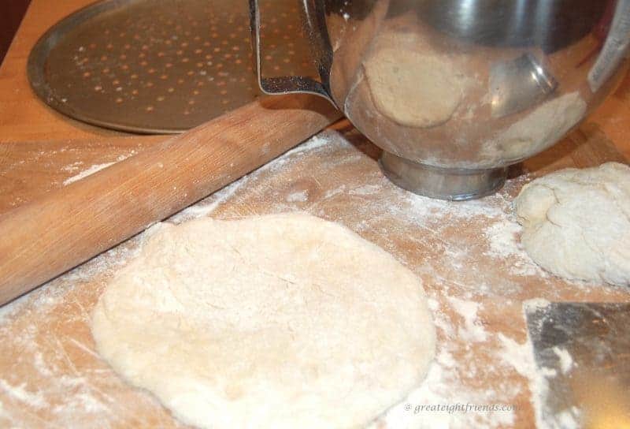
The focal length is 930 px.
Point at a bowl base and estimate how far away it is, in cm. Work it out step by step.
Location: (442, 179)
Endpoints: (383, 171), (502, 185)
Size in the image = sqrt((502 - 383)**2 + (185 - 171)**2) = 120 px
Physical size ~ 9.8 cm
Distance = focal length * physical size / size in the image = 930 * 9.8 / 120 = 76.0 cm
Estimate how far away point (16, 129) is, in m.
0.858
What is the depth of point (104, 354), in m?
0.633
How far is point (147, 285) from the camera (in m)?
0.670
